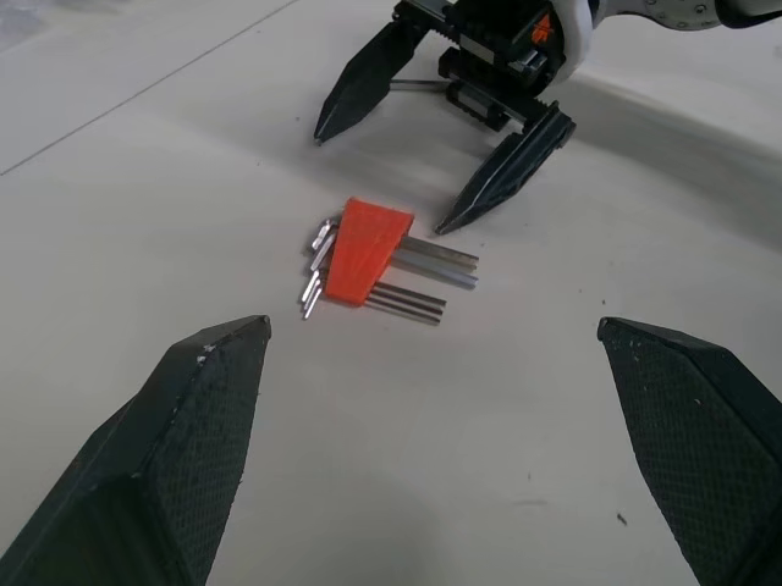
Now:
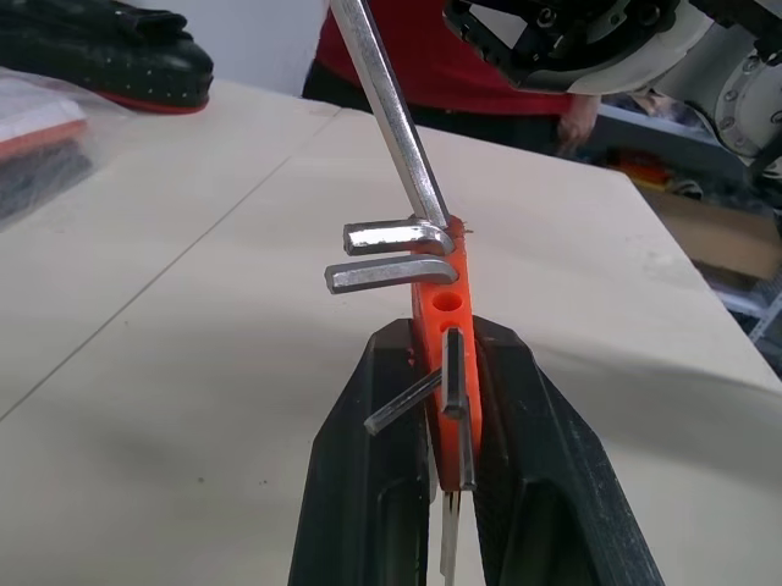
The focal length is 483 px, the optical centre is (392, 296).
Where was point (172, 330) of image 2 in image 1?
[293, 38]
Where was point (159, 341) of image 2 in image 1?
[283, 43]
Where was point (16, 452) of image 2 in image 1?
[189, 84]
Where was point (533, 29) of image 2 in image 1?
moved
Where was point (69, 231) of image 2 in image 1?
out of view
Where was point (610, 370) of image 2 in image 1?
[672, 116]
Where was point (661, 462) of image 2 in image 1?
[682, 176]
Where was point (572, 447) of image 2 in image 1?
on the gripper
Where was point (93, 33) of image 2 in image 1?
out of view
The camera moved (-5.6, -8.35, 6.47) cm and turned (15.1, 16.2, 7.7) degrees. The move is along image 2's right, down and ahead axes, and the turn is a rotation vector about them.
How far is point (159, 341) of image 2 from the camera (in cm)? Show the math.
Match in image 1: (283, 43)
Lens distortion: small
With the camera's turn undone = (283, 43) rotated by (-15.1, -16.2, -7.7) degrees = (117, 195)
Shift in y = 195 − 341 = -146 px
Pixels from centre = 195 − 296 = -101 px
Depth = (focal length × move down − pixels from centre × move ahead) ÷ shift = (483 × (-8.35) − (-101) × 6.47) ÷ (-146) = (-4033.05 − (-653.47)) ÷ (-146) = -3379.58 ÷ (-146) = 23.1 cm
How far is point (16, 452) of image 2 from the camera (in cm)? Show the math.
Match in image 1: (189, 84)
Lens distortion: too large to triangulate
Depth by eye ≈ 16.6 cm
